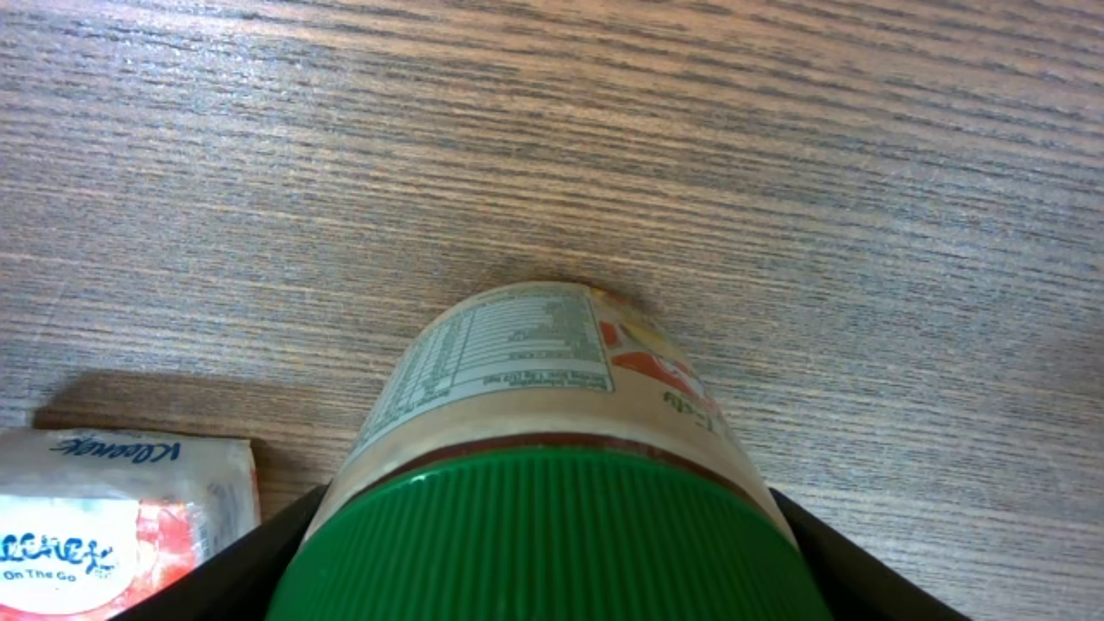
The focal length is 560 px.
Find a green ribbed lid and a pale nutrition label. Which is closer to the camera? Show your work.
Green ribbed lid: at (530, 533), depth ≈ 5.2 cm
Pale nutrition label: at (520, 342), depth ≈ 8.4 cm
Comparison: 5.2 < 8.4
Closer: green ribbed lid
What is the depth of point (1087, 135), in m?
0.107
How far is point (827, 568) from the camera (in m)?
0.068
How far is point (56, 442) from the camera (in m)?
0.116
